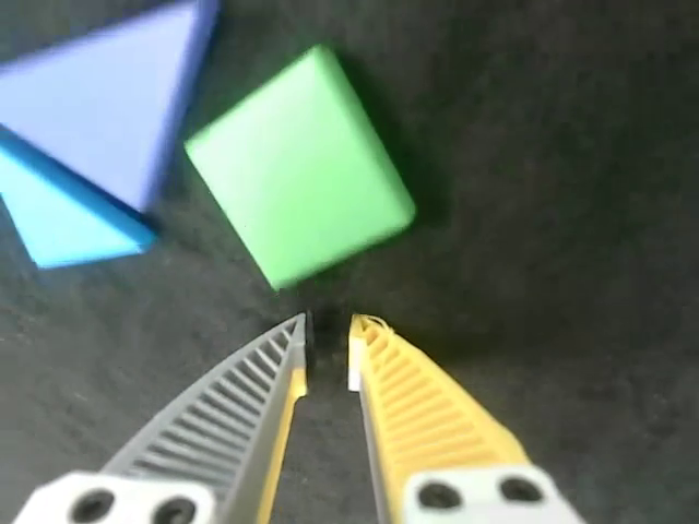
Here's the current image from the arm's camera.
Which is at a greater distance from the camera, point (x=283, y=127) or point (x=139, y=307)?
point (x=139, y=307)
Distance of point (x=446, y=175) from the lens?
11.0 centimeters
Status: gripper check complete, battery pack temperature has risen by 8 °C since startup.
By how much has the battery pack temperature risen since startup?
8 °C
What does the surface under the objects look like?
dark, almost black, and mottled
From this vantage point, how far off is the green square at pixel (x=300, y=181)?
11.4 centimeters
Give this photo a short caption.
Gripper near colourful geometric pieces
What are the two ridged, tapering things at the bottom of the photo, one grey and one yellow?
They are the two fingers of a gripper.
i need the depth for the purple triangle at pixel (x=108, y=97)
12.5 centimeters
